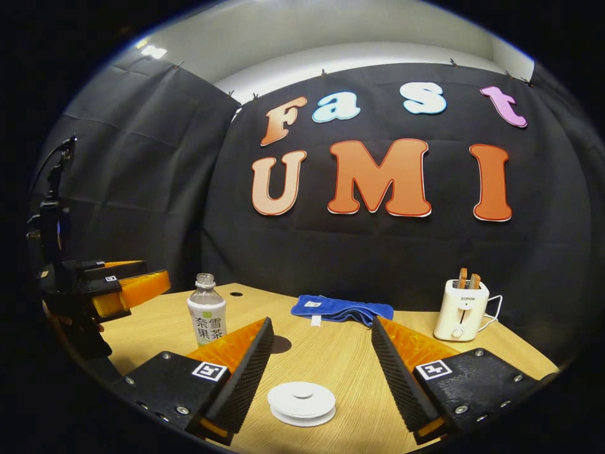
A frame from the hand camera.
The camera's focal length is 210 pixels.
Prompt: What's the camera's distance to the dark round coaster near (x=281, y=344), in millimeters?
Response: 392 millimeters

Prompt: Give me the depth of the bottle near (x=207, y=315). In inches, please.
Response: 9 inches

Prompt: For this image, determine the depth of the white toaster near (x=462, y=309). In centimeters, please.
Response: 30 centimeters

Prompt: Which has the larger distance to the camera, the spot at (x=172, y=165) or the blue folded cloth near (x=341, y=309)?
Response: The spot at (x=172, y=165)

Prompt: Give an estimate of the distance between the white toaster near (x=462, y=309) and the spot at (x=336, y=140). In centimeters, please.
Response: 80 centimeters

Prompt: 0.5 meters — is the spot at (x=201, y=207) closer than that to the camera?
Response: No

